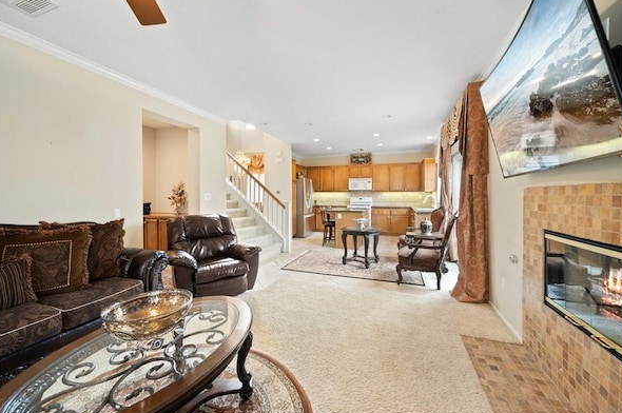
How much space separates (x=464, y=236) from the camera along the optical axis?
10.1 ft

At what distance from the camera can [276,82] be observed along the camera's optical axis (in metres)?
3.28

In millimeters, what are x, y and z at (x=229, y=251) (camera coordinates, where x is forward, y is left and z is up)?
(3546, 1122, -622)

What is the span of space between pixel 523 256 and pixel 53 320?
355cm

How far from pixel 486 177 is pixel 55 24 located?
442 cm

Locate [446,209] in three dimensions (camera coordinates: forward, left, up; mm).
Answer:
(4720, -2495, -56)

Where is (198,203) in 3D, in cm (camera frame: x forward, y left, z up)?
(453, 196, 4)

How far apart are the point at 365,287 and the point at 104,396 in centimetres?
298

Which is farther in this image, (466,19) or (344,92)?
(344,92)

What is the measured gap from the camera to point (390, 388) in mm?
1628

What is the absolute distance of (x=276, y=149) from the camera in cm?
713

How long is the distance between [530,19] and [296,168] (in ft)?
22.8

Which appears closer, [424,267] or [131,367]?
[131,367]

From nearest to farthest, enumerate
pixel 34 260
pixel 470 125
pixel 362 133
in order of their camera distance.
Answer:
1. pixel 34 260
2. pixel 470 125
3. pixel 362 133

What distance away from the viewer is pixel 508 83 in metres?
1.87

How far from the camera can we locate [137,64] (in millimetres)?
2918

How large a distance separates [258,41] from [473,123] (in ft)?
8.05

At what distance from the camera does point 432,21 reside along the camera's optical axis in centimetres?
212

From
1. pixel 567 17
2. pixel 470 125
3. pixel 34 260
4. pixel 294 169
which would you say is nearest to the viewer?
pixel 567 17

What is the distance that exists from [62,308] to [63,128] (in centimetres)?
202

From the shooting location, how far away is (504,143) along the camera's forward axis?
2.11 metres

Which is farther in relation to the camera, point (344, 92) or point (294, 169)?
point (294, 169)

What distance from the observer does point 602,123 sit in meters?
1.12
